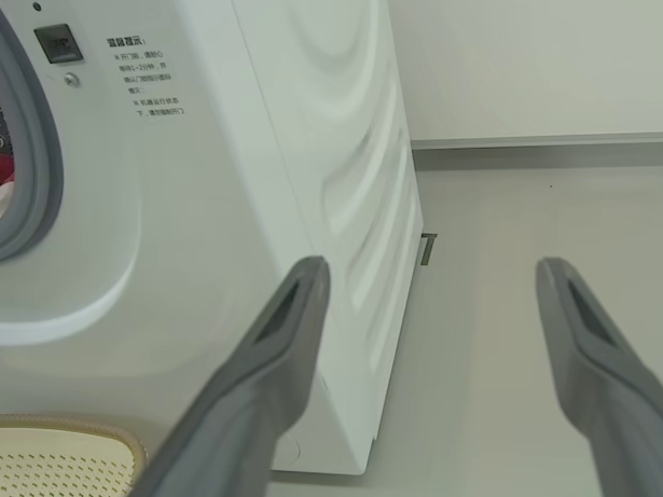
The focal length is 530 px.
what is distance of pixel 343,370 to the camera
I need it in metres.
0.481
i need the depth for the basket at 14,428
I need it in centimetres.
54.9
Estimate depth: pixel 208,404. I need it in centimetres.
7.6
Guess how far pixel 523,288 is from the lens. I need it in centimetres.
72.4
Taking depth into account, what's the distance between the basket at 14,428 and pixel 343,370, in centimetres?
32.2
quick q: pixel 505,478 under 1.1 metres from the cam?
yes
